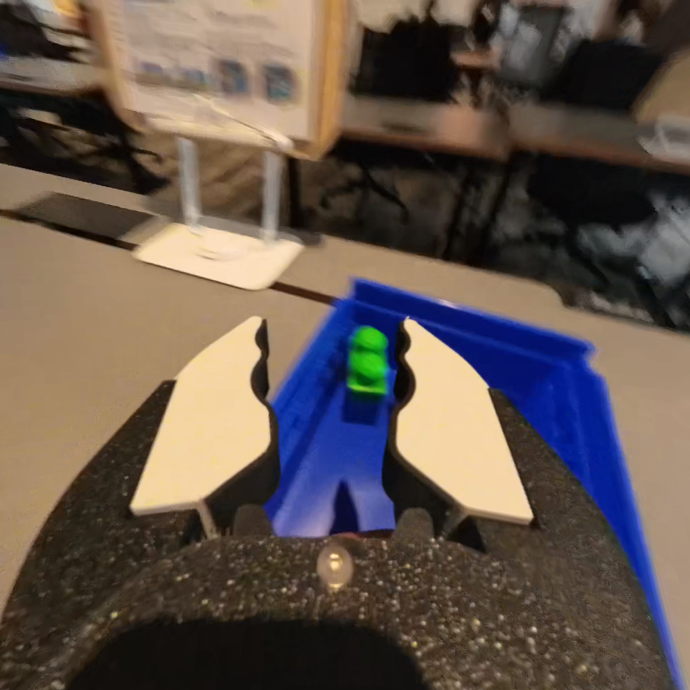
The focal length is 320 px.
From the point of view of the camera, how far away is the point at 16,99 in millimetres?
1902

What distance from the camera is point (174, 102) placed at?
0.424 metres

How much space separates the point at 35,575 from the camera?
0.049 metres

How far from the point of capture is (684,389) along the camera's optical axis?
420 mm

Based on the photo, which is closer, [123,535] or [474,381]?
[123,535]

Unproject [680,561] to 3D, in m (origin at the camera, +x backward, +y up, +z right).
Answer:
(-0.282, -0.179, 0.278)

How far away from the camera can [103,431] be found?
11.52 inches

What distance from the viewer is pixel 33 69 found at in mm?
2023

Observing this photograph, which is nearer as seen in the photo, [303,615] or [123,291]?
[303,615]

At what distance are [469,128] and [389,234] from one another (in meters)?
0.839

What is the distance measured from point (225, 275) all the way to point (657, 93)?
1.675 metres

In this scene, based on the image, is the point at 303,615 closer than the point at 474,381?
Yes

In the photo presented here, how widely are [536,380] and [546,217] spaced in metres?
2.536

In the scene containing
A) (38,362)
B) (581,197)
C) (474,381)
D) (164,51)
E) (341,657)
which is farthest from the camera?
(581,197)

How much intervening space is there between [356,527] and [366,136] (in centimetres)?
154.4

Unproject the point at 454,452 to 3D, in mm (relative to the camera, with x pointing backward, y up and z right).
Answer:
(-71, -23, 24)

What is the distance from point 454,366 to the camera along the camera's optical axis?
0.099 metres

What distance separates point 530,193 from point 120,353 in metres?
2.181

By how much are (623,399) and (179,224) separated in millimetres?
708

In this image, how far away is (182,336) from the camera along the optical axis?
382 mm

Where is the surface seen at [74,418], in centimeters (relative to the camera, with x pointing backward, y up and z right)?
(-29.9, -7.0, -26.2)

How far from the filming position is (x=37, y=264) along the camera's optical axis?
457 mm

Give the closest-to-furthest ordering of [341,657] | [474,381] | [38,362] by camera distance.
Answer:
[341,657], [474,381], [38,362]
